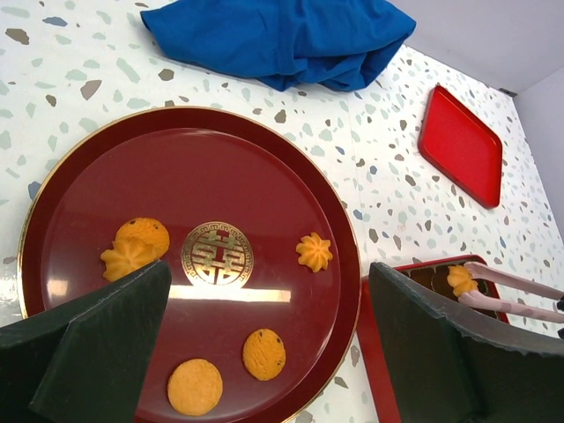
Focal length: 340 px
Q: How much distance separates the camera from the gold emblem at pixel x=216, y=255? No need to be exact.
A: Depth: 13 inches.
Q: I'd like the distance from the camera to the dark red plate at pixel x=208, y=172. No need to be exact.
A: Roughly 14 inches.
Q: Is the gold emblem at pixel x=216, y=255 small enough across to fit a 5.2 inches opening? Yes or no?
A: Yes.
